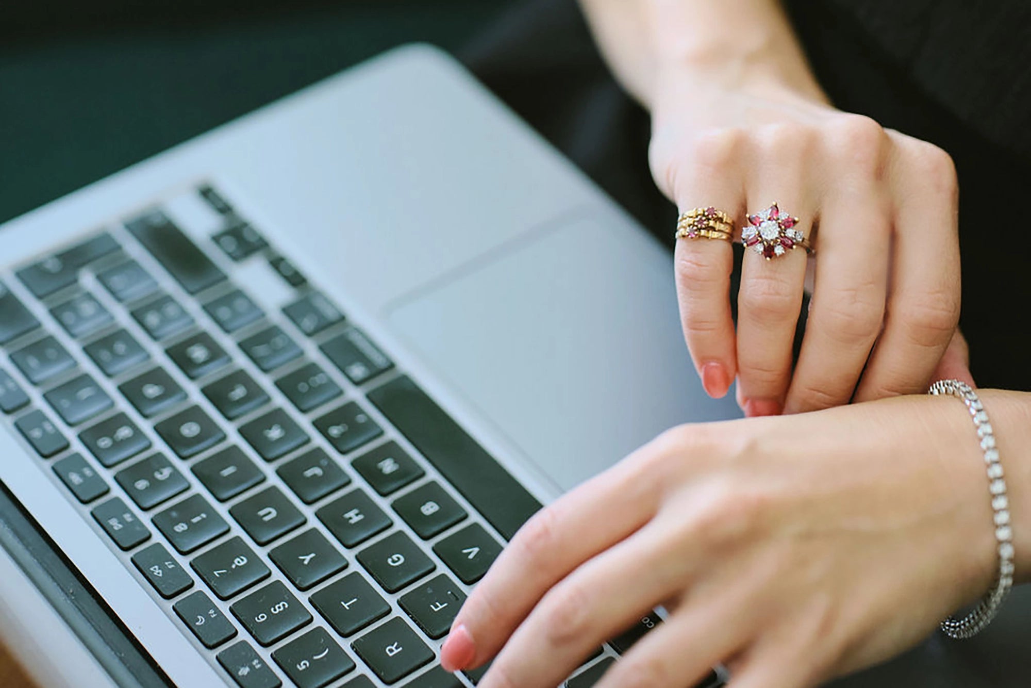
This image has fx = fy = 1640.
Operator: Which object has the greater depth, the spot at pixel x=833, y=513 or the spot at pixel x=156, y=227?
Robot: Looks like the spot at pixel x=156, y=227.
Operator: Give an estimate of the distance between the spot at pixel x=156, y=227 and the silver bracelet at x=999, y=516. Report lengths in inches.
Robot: Just about 11.0 inches.
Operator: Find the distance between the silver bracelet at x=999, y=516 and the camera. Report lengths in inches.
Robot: Estimated at 17.4 inches.
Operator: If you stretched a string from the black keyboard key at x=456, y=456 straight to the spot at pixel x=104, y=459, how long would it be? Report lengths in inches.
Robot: Around 4.1 inches.
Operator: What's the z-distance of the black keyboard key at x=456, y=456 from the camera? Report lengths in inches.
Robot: I'd say 19.1 inches.
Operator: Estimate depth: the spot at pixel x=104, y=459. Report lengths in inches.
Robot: The camera is 18.9 inches from the spot at pixel x=104, y=459.
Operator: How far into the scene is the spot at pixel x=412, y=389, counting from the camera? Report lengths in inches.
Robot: Depth: 19.8 inches.
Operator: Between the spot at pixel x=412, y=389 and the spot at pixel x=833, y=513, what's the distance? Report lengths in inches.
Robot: 5.4 inches or so.
